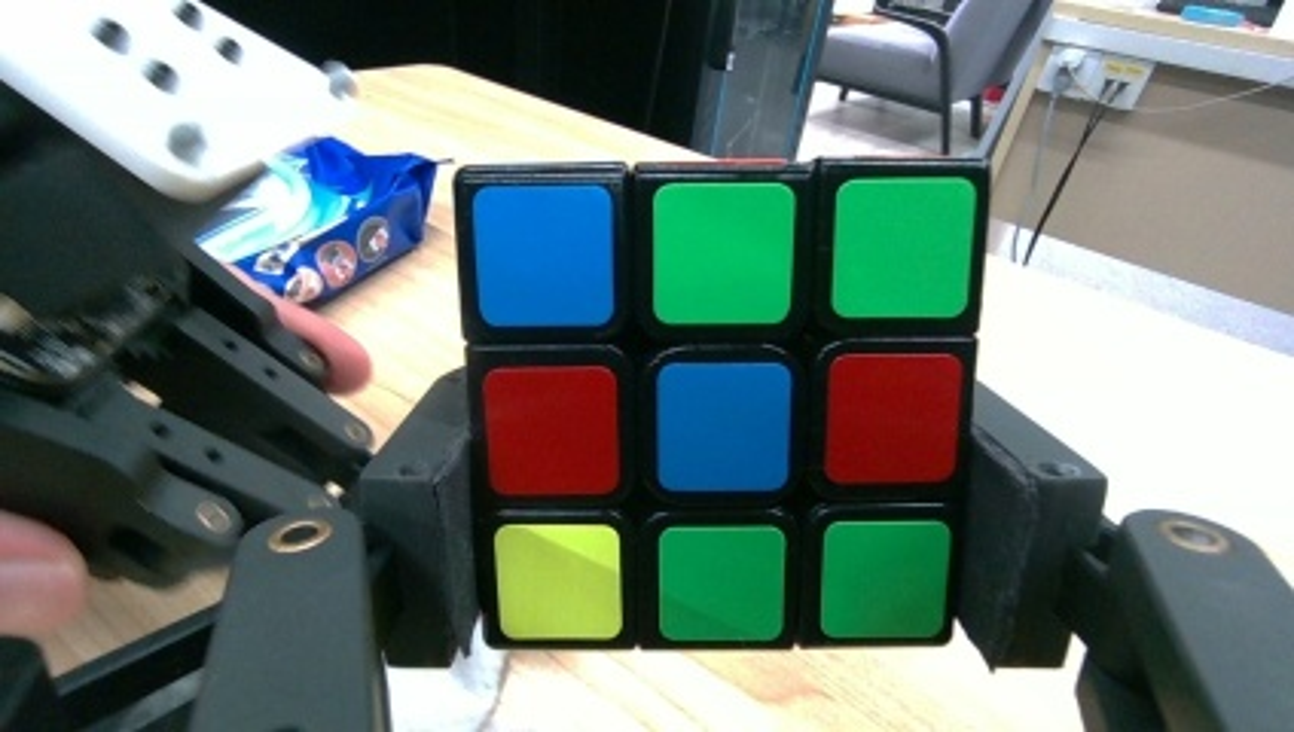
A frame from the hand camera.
**If I crop a thin strip at a time from the left side, which of the blue plastic wipes packet at 303,205 or the multicoloured plastic puzzle cube at 721,309 stays in the picture longer?**
the multicoloured plastic puzzle cube

**For the shortest reach from an image edge to the blue plastic wipes packet at 303,205, should the arm enter from the right or left edge?**
left

**In a depth image where larger numbers mean farther from the camera, which would have the smaller value, the multicoloured plastic puzzle cube at 721,309 or the blue plastic wipes packet at 303,205?**
the multicoloured plastic puzzle cube

